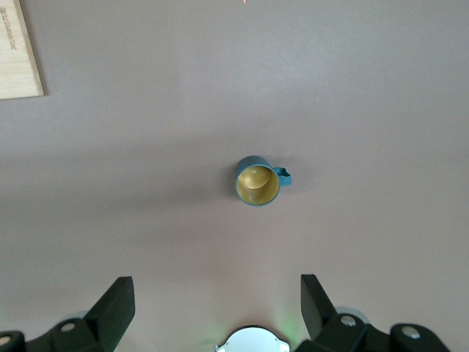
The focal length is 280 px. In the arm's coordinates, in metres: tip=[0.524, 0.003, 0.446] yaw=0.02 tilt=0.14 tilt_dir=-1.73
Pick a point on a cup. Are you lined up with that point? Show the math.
Cup: pixel (259, 181)
Where the gripper would land: (234, 150)
Gap right in the image ≈ 0.054 m
Gap up in the image ≈ -0.064 m
Image right, in the arm's axes = (cos(yaw), sin(yaw)) = (cos(0.02), sin(0.02)) = (1.000, 0.020)
Image up, in the arm's axes = (-sin(yaw), cos(yaw)) = (-0.020, 1.000)
Move = gap right * image right + gap up * image up = 0.054 * (1.000, 0.020) + (-0.064) * (-0.020, 1.000) = (0.055, -0.063) m
Goal = tip + move = (0.524, 0.003) + (0.055, -0.063) = (0.579, -0.060) m
Distance to move = sqrt(0.055^2 + (-0.063)^2) = 0.084 m
Lined up (within 0.02 m)? 0.084 >= 0.02, so no
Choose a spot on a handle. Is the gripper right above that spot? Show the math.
Handle: pixel (283, 180)
Where the gripper would land: (234, 150)
Gap right in the image ≈ 0.094 m
Gap up in the image ≈ -0.043 m
Image right, in the arm's axes = (cos(yaw), sin(yaw)) = (cos(0.02), sin(0.02)) = (1.000, 0.020)
Image up, in the arm's axes = (-sin(yaw), cos(yaw)) = (-0.020, 1.000)
Move = gap right * image right + gap up * image up = 0.094 * (1.000, 0.020) + (-0.043) * (-0.020, 1.000) = (0.095, -0.041) m
Goal = tip + move = (0.524, 0.003) + (0.095, -0.041) = (0.619, -0.038) m
Distance to move = sqrt(0.095^2 + (-0.041)^2) = 0.103 m
Lined up (within 0.02 m)? 0.103 >= 0.02, so no
